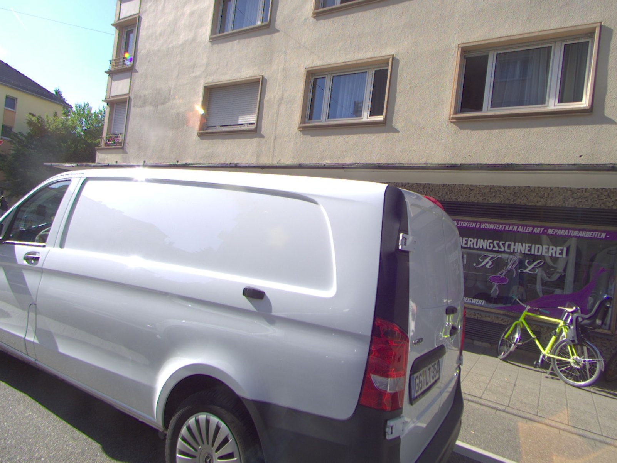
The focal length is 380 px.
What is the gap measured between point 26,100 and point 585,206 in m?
48.2

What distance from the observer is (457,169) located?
244 inches

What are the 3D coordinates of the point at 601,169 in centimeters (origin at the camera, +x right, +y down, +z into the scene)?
(409, -84, 519)

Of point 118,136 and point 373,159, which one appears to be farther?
point 118,136

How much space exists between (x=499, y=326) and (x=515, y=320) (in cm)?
35

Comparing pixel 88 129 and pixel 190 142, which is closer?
pixel 190 142

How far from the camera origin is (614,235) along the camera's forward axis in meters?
5.87

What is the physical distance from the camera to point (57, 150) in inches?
1342

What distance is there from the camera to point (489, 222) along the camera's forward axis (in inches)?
270

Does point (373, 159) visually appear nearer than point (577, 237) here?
No

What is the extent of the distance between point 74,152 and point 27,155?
3.41m

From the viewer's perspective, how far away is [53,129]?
34474mm

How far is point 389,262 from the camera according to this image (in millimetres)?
1664

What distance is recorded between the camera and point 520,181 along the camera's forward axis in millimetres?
6422

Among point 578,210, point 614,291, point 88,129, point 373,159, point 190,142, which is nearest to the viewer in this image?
point 614,291

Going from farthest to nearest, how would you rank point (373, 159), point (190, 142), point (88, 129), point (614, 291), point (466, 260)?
point (88, 129), point (190, 142), point (373, 159), point (614, 291), point (466, 260)

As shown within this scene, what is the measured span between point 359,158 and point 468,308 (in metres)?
6.37

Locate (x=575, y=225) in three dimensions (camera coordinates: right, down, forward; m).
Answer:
(4.40, -0.09, 6.12)

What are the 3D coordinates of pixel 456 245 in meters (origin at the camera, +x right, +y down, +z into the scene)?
(0.90, 0.09, 2.28)

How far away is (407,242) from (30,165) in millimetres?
41542

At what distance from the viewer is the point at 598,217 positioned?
6.05 metres

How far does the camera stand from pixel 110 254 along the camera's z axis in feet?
8.71

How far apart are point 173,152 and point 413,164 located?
7.80 meters
